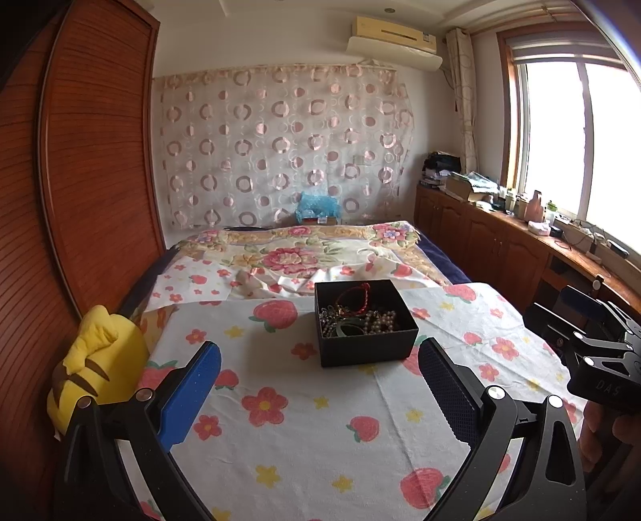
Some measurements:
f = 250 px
The bed @ (280, 400) is at a depth of 0.265 m.
Going straight from the spot at (201, 431) to the bed @ (280, 400) covers 0.105 m.
From where the picture was taken, the spot at (160, 368) is about 0.285 m away.
The camera's distance to the spot at (204, 126) comes out to 1.643 m.
